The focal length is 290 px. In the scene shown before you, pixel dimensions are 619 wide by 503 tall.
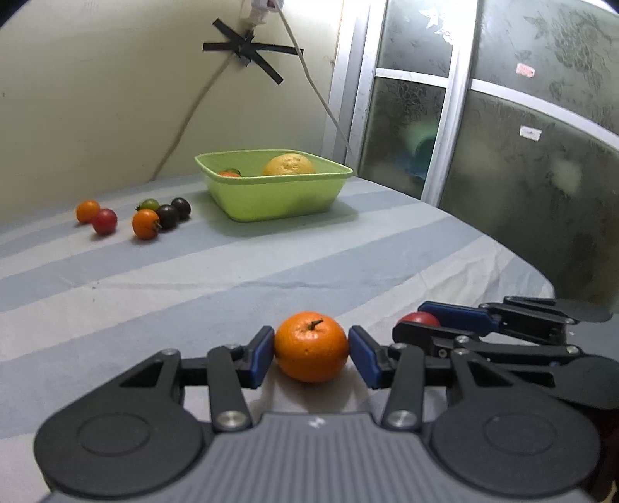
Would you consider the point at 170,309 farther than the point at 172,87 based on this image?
No

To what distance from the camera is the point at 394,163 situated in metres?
0.618

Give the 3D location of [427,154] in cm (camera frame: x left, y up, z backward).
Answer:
(-23.5, 23.4, -54.9)

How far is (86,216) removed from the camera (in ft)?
0.850

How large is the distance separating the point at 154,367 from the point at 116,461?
1.94 inches

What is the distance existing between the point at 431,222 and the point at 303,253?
0.700 feet

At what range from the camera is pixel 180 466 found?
1.66 inches

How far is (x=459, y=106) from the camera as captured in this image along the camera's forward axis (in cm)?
41.6

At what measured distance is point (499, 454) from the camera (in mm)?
42

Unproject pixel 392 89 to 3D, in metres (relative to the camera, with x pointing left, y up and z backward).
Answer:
(-0.171, 0.397, -0.547)

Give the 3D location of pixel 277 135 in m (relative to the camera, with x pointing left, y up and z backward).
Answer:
(0.087, 0.286, -0.586)

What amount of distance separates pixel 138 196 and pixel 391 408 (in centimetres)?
43.1

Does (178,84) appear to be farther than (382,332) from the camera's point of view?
Yes

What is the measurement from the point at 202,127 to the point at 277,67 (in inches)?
8.03

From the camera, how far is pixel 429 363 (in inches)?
3.65

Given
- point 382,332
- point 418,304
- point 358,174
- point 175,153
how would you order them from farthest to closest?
point 358,174, point 175,153, point 418,304, point 382,332

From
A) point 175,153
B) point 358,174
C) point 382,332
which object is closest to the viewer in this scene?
point 382,332

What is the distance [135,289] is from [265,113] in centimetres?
48.6

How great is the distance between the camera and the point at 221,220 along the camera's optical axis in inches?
11.86

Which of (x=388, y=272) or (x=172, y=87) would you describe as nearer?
(x=388, y=272)

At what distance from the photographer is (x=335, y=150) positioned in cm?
67.3

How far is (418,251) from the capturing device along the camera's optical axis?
299 mm

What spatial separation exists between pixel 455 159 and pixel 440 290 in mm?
349
